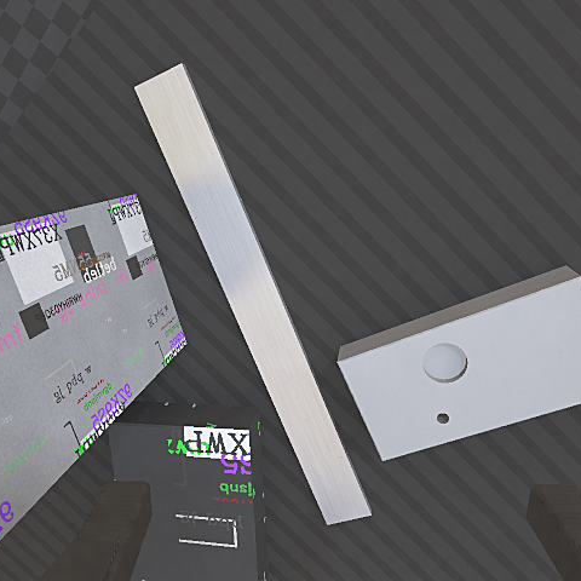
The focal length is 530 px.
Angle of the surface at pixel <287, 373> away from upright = 90°
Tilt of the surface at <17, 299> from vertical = 0°
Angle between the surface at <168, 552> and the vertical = 90°
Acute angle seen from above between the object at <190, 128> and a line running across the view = 68°
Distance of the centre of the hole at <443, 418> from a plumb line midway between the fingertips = 2 inches
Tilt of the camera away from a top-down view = 19°
